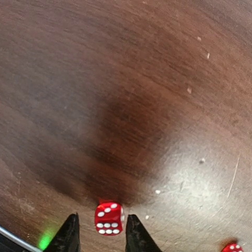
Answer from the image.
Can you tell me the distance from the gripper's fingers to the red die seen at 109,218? 7 millimetres
